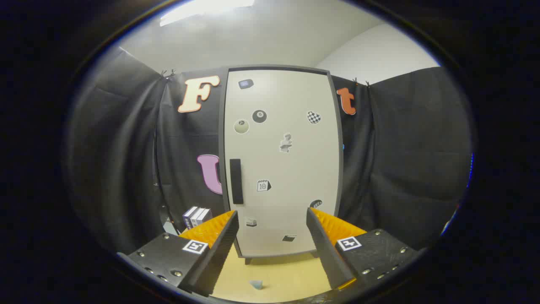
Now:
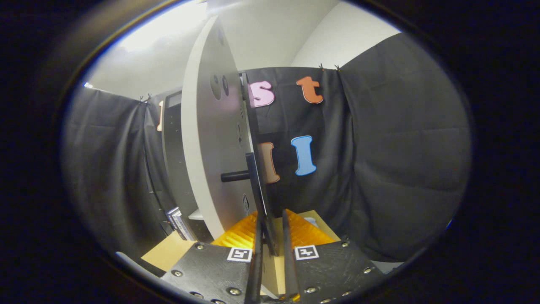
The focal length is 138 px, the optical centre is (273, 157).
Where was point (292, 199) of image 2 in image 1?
hidden
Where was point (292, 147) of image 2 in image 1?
hidden
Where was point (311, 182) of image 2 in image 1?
hidden
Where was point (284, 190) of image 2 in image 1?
hidden
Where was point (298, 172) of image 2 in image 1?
hidden
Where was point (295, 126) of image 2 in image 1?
hidden
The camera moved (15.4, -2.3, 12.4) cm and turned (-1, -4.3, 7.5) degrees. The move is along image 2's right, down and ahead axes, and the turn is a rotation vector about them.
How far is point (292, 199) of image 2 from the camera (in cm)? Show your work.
In image 1: hidden, so can't triangulate
Depth by eye ≈ 86.5 cm
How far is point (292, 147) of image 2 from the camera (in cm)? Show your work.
In image 1: hidden, so can't triangulate
Depth by eye ≈ 86.2 cm
